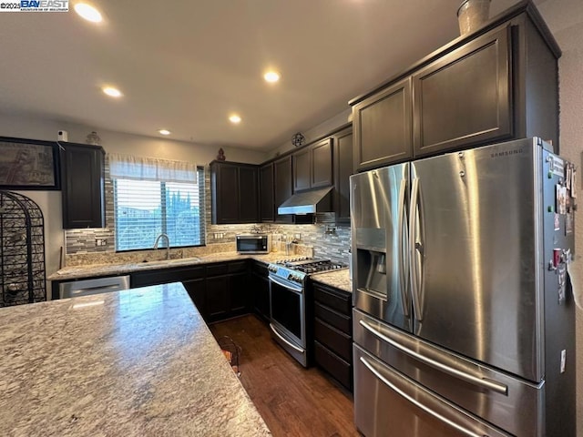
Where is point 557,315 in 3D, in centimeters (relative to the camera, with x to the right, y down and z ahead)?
(121, 44, 109)

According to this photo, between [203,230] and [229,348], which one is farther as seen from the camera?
[203,230]

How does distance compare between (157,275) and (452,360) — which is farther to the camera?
(157,275)

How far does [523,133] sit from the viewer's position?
105cm

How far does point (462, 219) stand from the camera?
1.15 m

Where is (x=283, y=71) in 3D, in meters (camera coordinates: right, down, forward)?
(-0.07, -1.29, 2.10)

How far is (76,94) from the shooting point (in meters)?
2.43

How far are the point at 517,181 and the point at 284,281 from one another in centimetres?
224

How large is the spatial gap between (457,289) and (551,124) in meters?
1.05

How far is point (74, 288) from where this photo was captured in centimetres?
275

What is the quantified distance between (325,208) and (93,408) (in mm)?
2316

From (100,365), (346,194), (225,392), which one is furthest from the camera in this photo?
(346,194)

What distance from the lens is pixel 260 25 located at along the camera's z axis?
1596 mm

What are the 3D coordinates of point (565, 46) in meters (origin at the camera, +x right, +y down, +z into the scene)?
(1.55, -0.97, 1.35)

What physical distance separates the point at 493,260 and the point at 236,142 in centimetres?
388

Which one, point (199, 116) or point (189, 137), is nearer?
point (199, 116)

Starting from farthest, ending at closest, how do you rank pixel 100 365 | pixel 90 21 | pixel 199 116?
pixel 199 116 → pixel 90 21 → pixel 100 365

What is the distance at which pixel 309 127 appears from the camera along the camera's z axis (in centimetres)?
350

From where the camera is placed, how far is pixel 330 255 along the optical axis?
10.5 feet

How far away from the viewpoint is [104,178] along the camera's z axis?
135 inches

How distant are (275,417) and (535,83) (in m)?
2.65

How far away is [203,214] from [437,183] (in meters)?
3.77

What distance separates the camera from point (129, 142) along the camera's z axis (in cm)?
362
